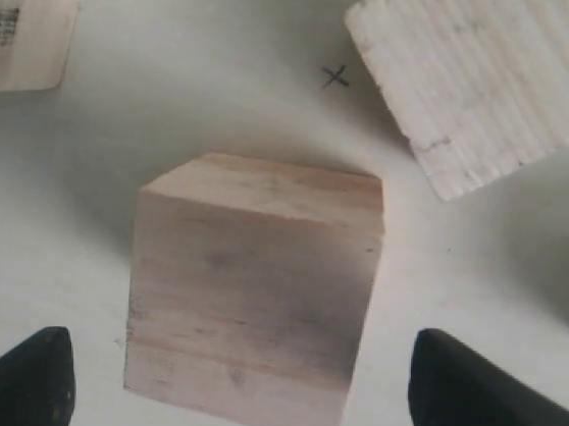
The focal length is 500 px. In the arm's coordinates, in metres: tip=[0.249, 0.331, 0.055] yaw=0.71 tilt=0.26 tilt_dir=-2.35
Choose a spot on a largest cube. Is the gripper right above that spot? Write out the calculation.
Largest cube: at (257, 252)
Where the gripper would land: (246, 342)
Gap right in the image: about 0.002 m
Gap up in the image: about 0.024 m
Image right, in the arm's axes = (cos(yaw), sin(yaw)) = (cos(0.71), sin(0.71)) = (0.758, 0.652)
Image up, in the arm's axes = (-sin(yaw), cos(yaw)) = (-0.652, 0.758)
Move = gap right * image right + gap up * image up = 0.002 * (0.758, 0.652) + 0.024 * (-0.652, 0.758) = (-0.014, 0.019) m
New position = tip + move = (0.249, 0.331) + (-0.014, 0.019) = (0.235, 0.350) m
Length of the move = sqrt((-0.014)^2 + 0.019^2) = 0.024 m
Lined up (within 0.02 m)? 0.024 >= 0.02, so no
